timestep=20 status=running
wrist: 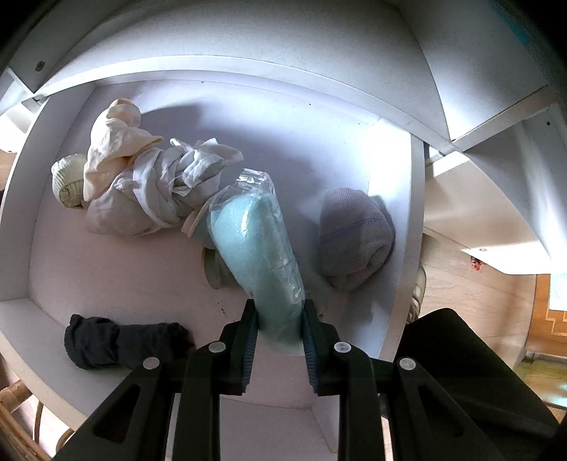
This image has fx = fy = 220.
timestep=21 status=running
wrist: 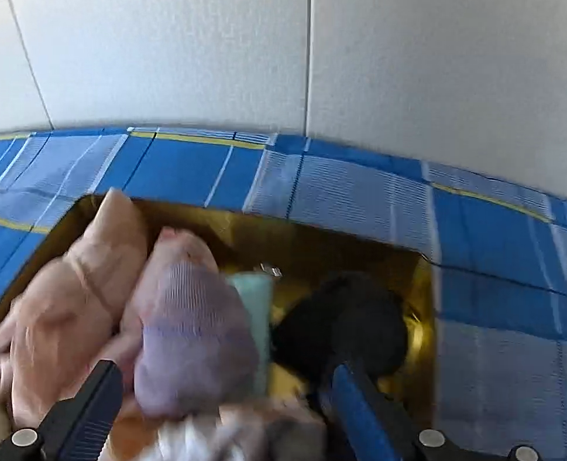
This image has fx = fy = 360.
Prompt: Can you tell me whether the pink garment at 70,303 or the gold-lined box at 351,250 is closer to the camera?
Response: The pink garment is the nearer one.

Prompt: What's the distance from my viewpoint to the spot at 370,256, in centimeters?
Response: Roughly 25.5 cm.

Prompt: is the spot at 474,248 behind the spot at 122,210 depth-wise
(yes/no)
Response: Yes

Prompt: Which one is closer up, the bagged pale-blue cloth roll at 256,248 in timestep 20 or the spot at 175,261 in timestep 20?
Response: That's the bagged pale-blue cloth roll at 256,248 in timestep 20.

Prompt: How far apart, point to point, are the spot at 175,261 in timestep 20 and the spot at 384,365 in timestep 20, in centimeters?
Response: It's about 17.9 cm.

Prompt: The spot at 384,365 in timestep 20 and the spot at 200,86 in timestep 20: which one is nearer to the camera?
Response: The spot at 384,365 in timestep 20 is closest.

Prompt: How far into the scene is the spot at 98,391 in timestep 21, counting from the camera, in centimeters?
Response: It's 8.2 cm away.

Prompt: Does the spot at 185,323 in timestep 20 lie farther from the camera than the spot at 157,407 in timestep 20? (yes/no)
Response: Yes

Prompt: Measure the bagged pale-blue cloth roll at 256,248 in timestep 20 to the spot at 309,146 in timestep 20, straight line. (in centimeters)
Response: Looks like 15.4 cm.

